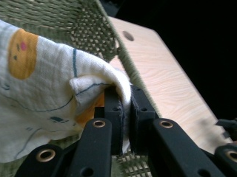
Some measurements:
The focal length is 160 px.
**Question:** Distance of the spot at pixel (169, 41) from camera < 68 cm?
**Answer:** No.

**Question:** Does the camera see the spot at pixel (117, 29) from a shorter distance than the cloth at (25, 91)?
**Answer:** No.

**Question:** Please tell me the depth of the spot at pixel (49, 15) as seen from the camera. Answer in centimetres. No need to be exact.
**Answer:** 31 cm.

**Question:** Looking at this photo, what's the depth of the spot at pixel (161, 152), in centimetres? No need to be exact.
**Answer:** 6 cm.

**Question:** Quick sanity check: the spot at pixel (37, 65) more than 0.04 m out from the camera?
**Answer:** Yes.

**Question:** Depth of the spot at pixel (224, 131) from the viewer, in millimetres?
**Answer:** 622 mm.

